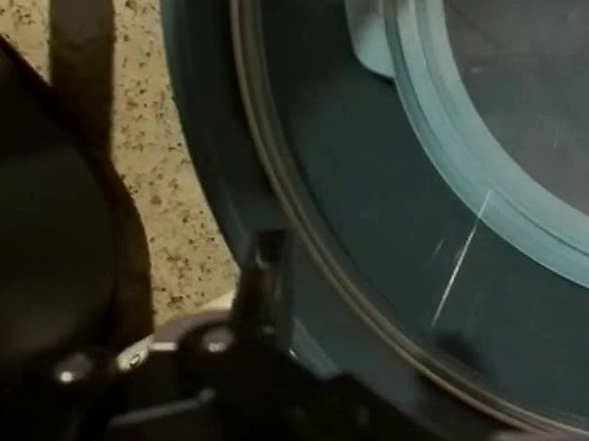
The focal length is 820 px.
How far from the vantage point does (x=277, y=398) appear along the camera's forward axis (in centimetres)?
10.1

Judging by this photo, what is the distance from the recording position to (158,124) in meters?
0.387

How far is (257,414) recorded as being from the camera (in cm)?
9.9

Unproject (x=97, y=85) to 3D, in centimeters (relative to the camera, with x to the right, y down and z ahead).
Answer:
(-9.2, -6.4, 39.1)

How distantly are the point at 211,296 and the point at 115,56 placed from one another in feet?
0.409

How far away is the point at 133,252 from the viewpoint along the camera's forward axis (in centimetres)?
41.8

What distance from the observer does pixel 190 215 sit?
0.399 meters

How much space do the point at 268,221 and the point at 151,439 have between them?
3.66 inches

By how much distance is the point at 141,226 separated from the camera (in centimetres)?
41.1

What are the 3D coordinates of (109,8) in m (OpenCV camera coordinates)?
(-0.083, -0.096, 0.374)

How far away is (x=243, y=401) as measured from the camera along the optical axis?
0.341 feet

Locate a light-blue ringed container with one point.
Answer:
(417, 138)

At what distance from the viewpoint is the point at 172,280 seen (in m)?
0.417

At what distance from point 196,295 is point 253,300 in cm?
28.7
